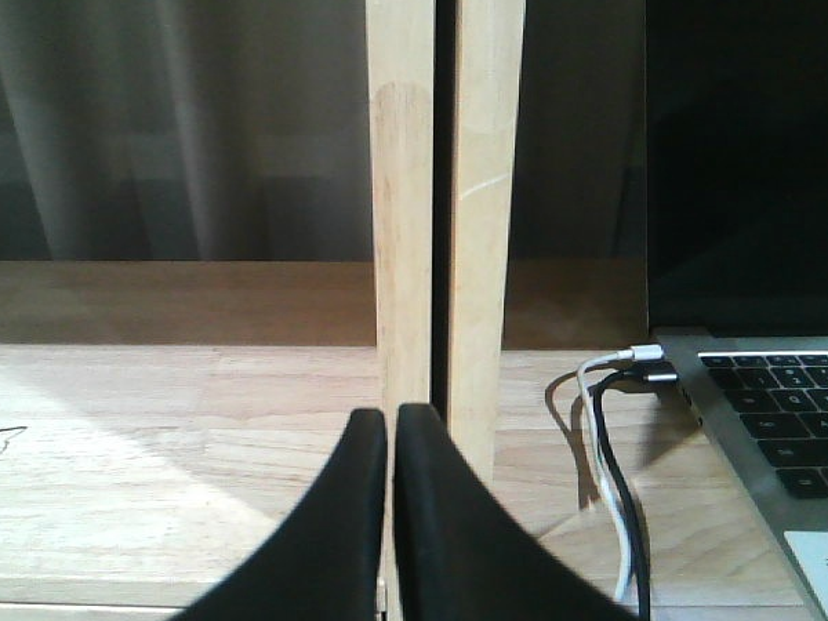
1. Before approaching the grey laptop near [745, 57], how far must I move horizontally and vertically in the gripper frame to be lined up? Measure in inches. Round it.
8 in right; 2 in up
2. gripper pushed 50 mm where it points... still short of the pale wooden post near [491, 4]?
Yep
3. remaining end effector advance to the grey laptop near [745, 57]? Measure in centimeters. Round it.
Approximately 32 cm
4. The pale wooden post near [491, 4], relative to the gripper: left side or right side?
Right
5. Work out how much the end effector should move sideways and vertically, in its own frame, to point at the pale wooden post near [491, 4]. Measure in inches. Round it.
1 in right; 3 in up
